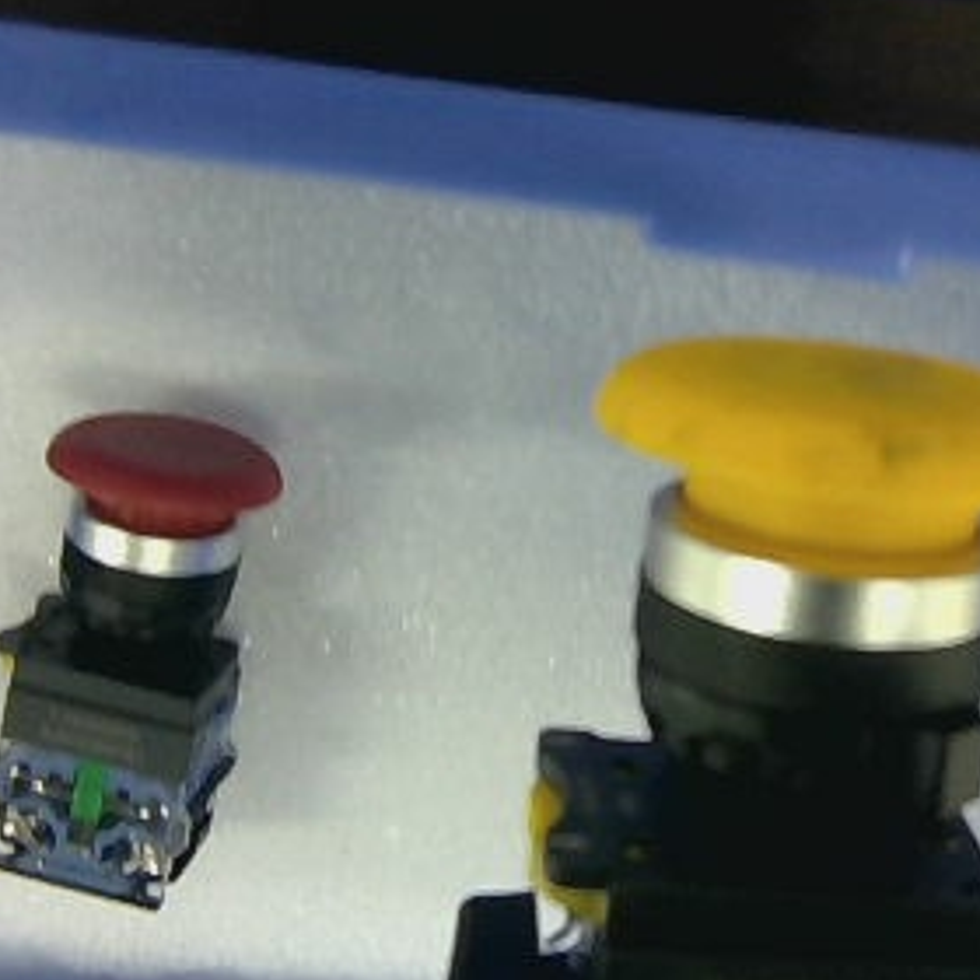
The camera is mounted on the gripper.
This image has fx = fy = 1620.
1. If the picture were reflected across its vertical centre line, is the red button at 173,477 then to the right or left of the yellow button at 820,449?
Right.
2. Assuming they are the same real size, which would fill less of this camera's frame, the yellow button at 820,449 or the red button at 173,477?
The red button.
3. Would a gripper entering from the left border of the photo reach the yellow button at 820,449 sooner than one entering from the right border?
No.
